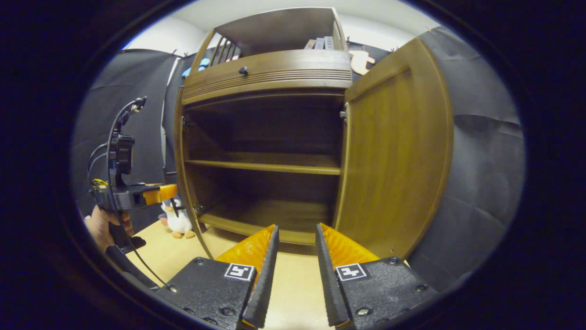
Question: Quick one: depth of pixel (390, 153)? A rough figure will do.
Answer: 6 inches, roughly.

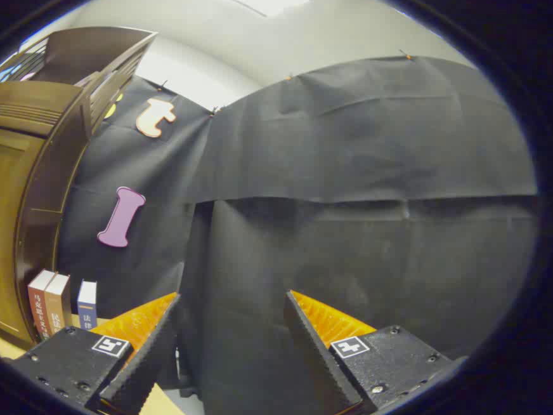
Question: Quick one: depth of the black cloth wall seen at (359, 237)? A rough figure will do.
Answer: 18 inches, roughly.

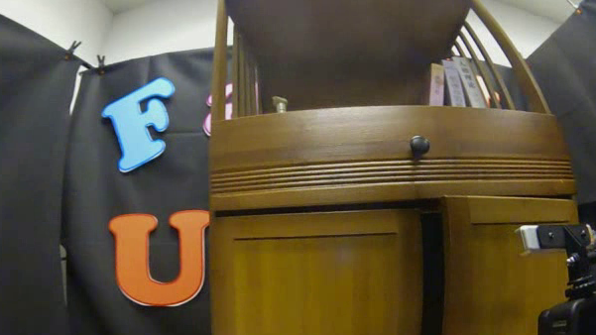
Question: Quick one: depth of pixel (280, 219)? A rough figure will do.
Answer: 15 inches, roughly.

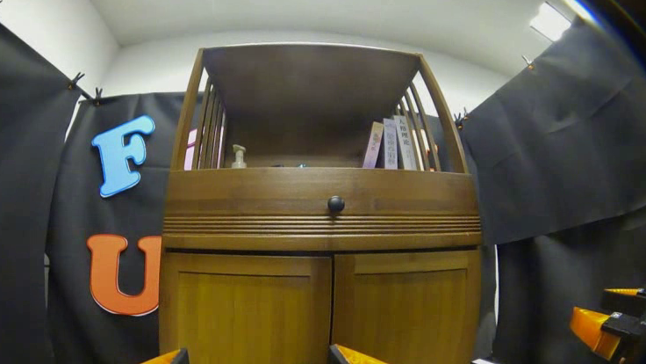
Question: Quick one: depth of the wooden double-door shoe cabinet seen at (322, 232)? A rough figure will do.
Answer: 16 inches, roughly.

